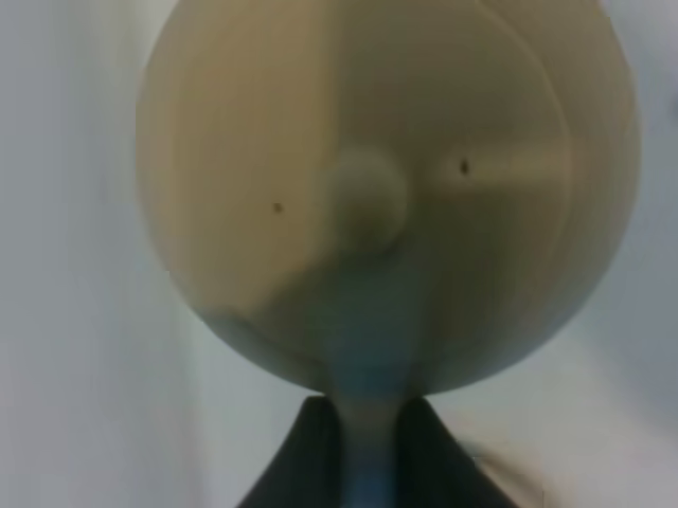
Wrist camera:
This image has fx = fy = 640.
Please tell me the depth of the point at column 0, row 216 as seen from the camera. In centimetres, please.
38.7 centimetres.

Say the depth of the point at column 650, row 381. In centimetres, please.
24.2 centimetres.

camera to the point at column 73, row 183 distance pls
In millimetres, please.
394 millimetres.

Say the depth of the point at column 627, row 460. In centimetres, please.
25.7 centimetres.

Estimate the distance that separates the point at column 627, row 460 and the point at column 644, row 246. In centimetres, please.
9.0 centimetres.

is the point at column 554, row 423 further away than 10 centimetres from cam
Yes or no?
Yes.

